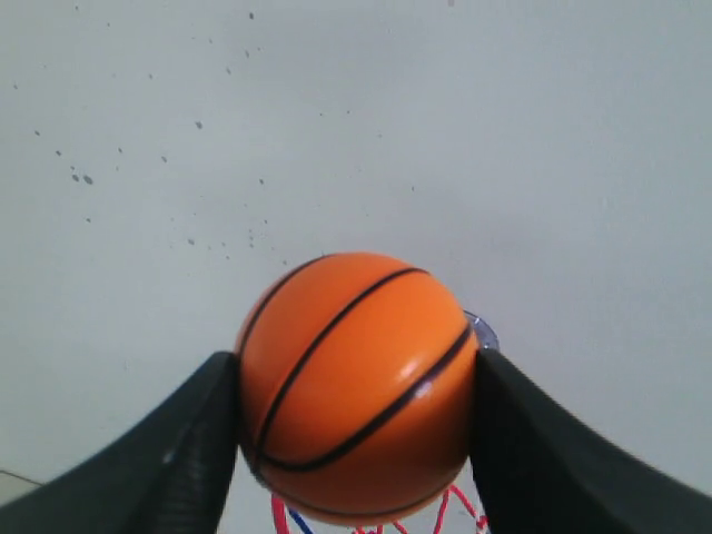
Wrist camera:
Depth to the orange ball at <354, 384>, please. (in inches) Answer: About 3.7 inches.
How far away does point <607, 401> sit from the point where this was shot? (in inches) Answer: About 9.7 inches.
How far off is point <220, 493> from whoever took this picture? (in inches) Answer: About 3.8 inches.
From where this photo was taken, how far away is point <525, 171>? (in inches) Answer: About 8.6 inches.
